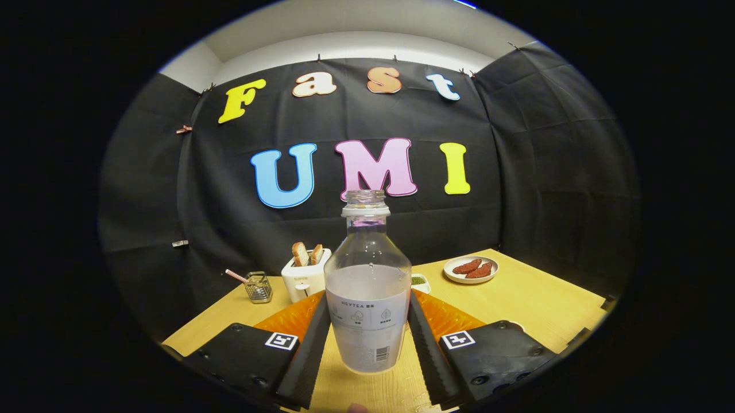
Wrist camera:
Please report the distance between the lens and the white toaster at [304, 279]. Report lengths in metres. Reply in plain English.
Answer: Roughly 0.400m from the viewpoint.
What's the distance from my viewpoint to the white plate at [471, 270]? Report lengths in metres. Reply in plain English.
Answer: Roughly 0.575m.
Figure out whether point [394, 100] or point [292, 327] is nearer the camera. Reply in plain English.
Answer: Point [292, 327] is the nearer one.
